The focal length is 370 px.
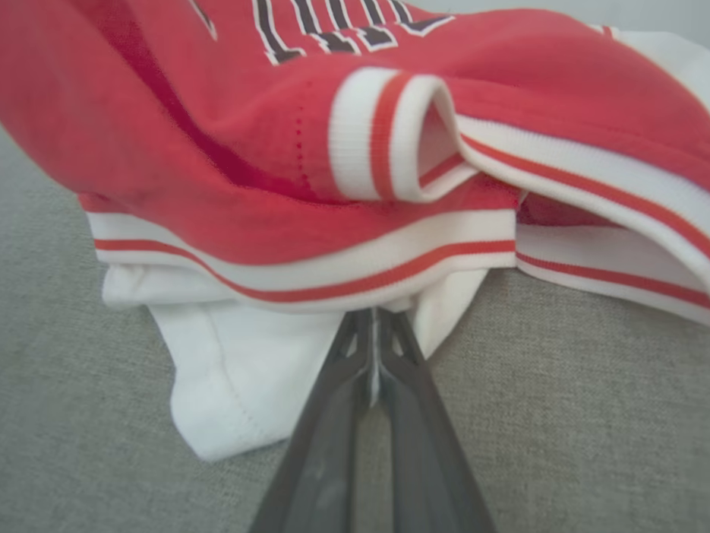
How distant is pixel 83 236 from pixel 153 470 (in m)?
0.13

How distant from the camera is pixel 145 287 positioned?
13.3 centimetres

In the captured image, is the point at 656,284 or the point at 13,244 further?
the point at 13,244

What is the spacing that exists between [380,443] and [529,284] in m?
0.07

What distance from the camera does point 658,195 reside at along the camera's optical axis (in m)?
0.08

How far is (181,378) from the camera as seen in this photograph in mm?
123

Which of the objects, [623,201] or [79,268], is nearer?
[623,201]

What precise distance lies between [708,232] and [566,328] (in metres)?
0.04

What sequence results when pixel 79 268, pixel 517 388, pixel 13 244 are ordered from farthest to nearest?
pixel 13 244 → pixel 79 268 → pixel 517 388

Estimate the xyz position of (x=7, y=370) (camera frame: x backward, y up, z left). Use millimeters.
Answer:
(-149, -41, 137)

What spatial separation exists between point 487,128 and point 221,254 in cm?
7.0

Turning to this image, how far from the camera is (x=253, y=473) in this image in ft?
0.34

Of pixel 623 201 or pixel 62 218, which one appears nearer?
pixel 623 201

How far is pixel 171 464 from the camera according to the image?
0.361 feet

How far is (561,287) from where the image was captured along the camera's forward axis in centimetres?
11.6

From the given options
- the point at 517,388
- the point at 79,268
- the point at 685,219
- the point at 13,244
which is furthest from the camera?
the point at 13,244

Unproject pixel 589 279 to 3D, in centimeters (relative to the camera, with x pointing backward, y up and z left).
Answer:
(-10.9, -0.4, -7.3)

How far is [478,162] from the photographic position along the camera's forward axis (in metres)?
0.09

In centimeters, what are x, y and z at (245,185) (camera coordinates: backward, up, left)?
(-8.5, 1.8, 2.4)

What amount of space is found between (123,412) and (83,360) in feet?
0.11

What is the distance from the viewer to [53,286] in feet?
0.57

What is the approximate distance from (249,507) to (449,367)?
0.07 m

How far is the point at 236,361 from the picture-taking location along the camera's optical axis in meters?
0.12
